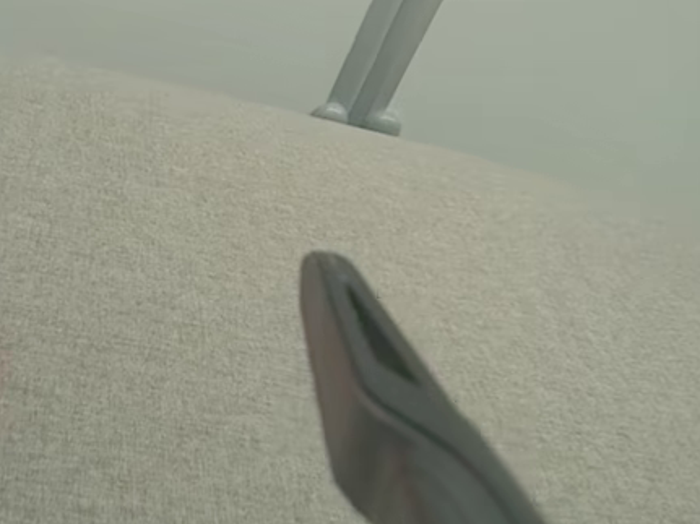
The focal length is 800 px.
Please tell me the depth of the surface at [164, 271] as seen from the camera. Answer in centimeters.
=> Roughly 28 centimeters.
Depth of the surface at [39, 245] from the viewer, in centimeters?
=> Close to 26 centimeters.
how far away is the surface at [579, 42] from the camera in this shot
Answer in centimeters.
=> It's 85 centimeters away.
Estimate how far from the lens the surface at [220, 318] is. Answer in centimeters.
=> I'd estimate 27 centimeters.
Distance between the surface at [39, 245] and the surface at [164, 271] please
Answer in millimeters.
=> About 45 millimeters apart.
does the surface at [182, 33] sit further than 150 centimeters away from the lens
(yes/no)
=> no
